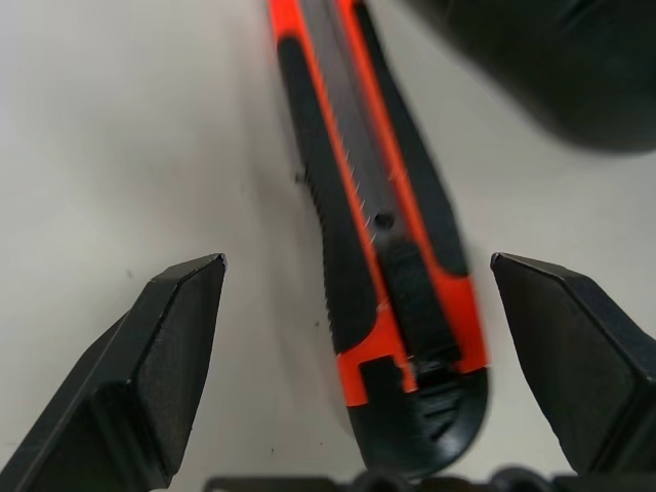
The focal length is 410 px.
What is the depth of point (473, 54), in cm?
12.3
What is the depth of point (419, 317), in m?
0.098
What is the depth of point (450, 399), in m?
0.096
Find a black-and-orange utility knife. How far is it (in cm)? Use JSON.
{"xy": [400, 296], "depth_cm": 9.9}
